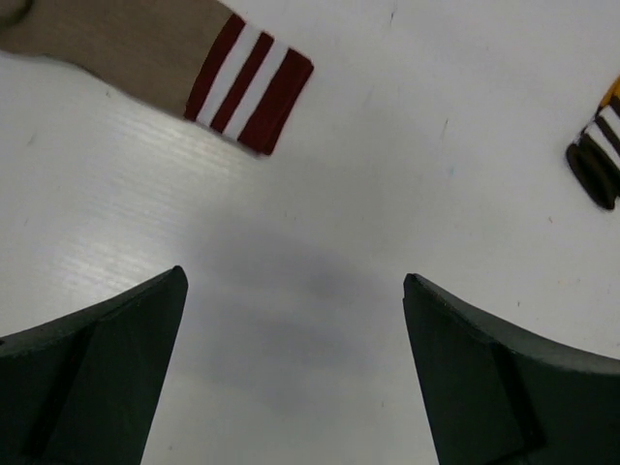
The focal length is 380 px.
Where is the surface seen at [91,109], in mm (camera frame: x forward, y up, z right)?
(232, 77, -134)

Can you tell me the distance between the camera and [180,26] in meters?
0.23

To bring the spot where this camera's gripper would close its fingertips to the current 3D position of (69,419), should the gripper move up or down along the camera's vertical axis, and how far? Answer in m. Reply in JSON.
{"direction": "down", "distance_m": 0.021}

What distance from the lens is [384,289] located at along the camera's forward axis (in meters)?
0.29

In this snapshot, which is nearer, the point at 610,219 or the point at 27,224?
the point at 27,224

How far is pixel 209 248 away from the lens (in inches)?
10.10

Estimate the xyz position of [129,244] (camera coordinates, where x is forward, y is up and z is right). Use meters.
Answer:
(0.245, -0.006, -0.116)

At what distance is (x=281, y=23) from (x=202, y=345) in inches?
8.86

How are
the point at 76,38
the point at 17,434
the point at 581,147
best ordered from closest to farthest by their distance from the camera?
the point at 17,434 < the point at 76,38 < the point at 581,147

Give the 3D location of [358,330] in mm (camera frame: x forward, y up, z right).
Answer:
(287, -73, 38)

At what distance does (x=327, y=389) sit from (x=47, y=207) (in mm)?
228

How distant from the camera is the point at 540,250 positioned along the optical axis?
0.32 metres

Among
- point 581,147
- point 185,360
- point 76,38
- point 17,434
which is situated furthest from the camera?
point 581,147

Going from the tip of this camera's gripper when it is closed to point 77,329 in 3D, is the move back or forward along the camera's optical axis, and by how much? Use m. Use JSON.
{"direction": "back", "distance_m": 0.064}

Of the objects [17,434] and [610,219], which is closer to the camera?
[17,434]

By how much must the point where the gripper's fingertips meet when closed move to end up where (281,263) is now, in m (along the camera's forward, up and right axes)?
(0.119, -0.002, -0.013)

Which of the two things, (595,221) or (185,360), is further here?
(595,221)

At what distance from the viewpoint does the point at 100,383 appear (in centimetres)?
9.0

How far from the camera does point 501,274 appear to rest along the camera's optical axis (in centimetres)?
31.0

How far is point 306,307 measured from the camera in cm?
27.6

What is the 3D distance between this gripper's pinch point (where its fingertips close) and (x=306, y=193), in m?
0.13

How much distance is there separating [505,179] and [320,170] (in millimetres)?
154

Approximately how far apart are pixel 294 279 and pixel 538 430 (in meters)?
0.21

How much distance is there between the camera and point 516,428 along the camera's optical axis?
0.07 metres

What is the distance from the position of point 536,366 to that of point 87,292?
0.836 feet

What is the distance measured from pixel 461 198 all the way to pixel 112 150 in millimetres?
251

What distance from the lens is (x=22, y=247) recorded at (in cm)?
23.1
